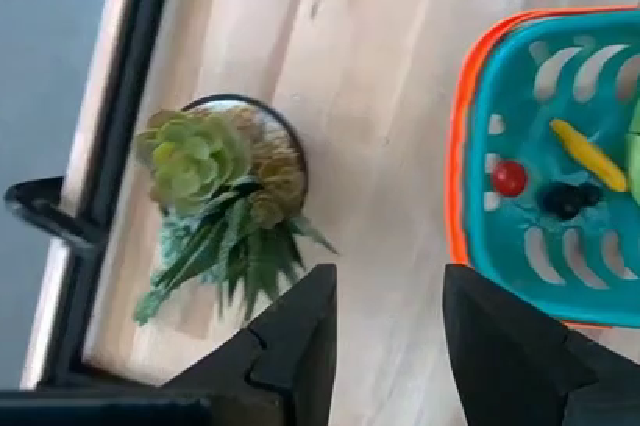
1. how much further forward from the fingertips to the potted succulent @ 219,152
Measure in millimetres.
Around 195mm forward.
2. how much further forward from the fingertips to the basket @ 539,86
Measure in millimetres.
Around 258mm forward.
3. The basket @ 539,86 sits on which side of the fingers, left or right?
My answer: right.
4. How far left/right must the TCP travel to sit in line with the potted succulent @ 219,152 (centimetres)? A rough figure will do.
9cm to the left, more or less.
